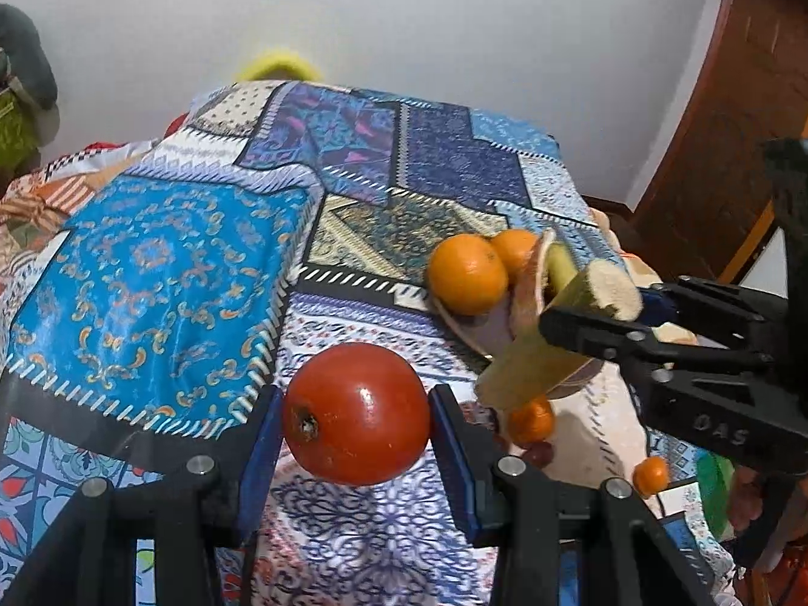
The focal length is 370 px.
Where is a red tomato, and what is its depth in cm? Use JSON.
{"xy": [355, 407], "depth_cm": 9.9}
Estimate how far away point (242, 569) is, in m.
0.15
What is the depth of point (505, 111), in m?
1.36
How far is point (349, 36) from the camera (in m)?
1.06
